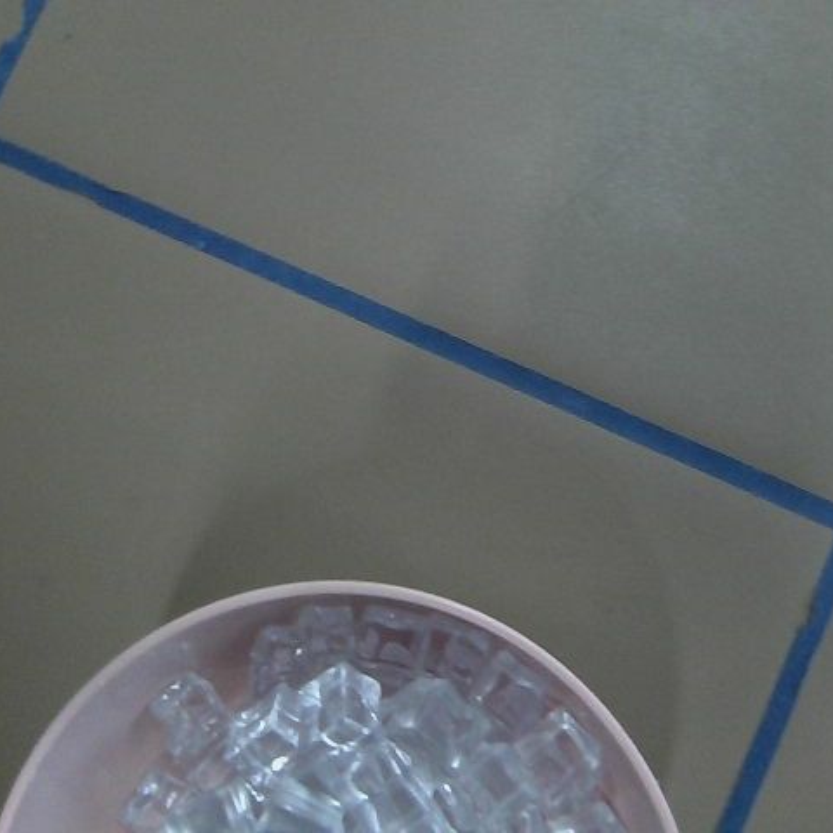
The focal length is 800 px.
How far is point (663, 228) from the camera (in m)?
0.331
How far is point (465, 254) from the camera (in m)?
0.333
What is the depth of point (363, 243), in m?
0.334
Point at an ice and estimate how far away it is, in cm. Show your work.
Pixel: (559, 754)
Opposite edges: (542, 722), (584, 798)
Apparent span = sqrt((584 - 542)^2 + (798 - 722)^2) = 87 px
Real span: about 2.8 cm
Distance = focal length * real span / apparent span = 800 * 2.8 / 87 = 25.7 cm
